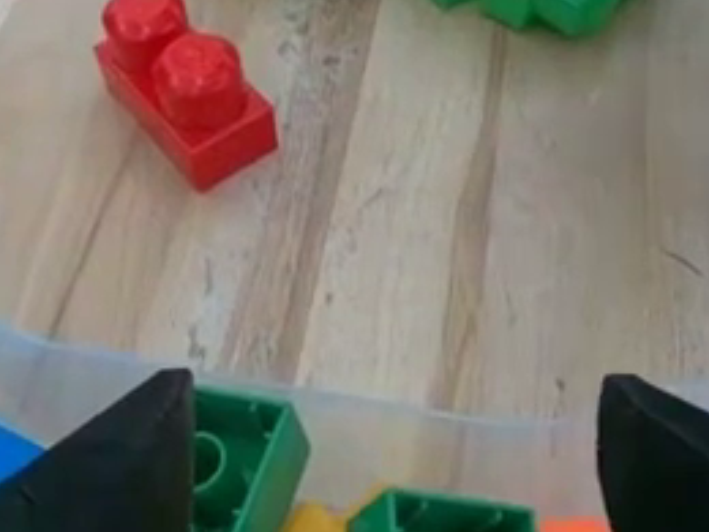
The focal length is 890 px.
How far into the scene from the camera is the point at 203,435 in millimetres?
168

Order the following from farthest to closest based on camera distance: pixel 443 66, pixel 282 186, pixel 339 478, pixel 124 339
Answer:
pixel 443 66, pixel 282 186, pixel 124 339, pixel 339 478

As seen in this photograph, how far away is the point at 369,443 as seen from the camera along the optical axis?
0.752 feet

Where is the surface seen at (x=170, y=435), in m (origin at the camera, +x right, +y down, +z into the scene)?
(-0.019, 0.017, 0.088)

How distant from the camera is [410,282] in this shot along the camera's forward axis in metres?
0.255

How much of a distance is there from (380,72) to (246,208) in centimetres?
7.1

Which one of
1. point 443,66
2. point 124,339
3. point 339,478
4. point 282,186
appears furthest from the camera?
point 443,66

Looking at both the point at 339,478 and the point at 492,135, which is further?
the point at 492,135

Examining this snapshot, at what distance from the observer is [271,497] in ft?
0.567

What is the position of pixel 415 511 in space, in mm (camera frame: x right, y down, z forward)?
(11, 46, 164)

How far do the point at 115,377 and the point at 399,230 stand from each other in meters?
0.093

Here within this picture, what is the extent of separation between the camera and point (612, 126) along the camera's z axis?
0.933ft

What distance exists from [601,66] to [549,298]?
9.4 cm

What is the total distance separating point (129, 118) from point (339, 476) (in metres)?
0.144

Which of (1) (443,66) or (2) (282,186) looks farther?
(1) (443,66)

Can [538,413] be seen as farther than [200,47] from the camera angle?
No

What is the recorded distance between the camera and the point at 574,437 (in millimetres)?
228

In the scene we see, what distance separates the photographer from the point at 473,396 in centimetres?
23.5

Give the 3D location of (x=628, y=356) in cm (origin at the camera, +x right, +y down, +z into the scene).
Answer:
(7.3, 2.4, 24.0)

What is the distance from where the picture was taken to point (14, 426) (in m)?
0.236

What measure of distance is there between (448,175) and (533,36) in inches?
2.73

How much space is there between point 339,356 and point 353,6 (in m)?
0.142

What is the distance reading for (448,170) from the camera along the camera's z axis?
0.911 feet
